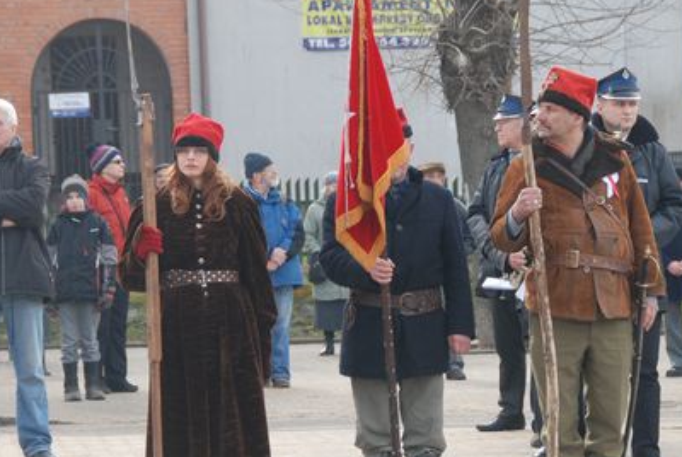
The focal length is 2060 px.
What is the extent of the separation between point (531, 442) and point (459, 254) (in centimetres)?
359

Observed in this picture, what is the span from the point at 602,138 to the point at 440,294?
1022 mm

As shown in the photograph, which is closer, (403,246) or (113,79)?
(403,246)

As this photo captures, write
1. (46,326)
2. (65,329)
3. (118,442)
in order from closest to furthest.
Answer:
1. (118,442)
2. (65,329)
3. (46,326)

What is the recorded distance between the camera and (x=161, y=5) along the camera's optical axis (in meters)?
34.1

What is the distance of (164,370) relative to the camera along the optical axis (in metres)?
9.21

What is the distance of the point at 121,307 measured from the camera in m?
17.1

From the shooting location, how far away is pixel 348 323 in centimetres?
936

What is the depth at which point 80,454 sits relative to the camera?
12693 millimetres

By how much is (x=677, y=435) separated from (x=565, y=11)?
52.3 feet

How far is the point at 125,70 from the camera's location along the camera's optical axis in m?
34.5

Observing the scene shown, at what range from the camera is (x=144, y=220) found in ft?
29.7

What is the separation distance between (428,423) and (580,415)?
696 millimetres

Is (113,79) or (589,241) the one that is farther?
(113,79)

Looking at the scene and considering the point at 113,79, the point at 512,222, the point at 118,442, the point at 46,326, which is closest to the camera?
the point at 512,222

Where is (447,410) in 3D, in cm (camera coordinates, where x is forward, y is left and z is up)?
(1532, -79, -135)

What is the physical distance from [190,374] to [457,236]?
1.36m

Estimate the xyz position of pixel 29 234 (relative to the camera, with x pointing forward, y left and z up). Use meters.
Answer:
(11.82, 1.78, -0.03)

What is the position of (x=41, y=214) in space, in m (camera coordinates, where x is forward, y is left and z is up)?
(11.75, 1.70, 0.08)

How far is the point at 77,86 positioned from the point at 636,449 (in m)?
24.6

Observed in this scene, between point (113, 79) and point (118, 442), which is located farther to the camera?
point (113, 79)

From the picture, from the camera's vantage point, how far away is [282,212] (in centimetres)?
1764

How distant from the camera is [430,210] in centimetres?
939
